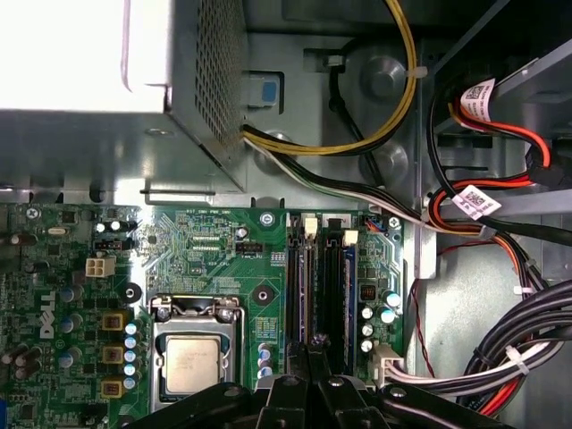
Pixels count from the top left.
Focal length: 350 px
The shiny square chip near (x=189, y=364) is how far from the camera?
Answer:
19.5 centimeters.
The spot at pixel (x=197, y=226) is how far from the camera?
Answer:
20.3 centimeters.
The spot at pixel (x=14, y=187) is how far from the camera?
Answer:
19.7 centimeters.
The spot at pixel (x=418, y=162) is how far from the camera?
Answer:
21.4 centimeters.
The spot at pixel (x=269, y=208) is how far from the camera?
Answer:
20.4 centimeters.
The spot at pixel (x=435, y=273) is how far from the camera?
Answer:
21.0 centimeters.
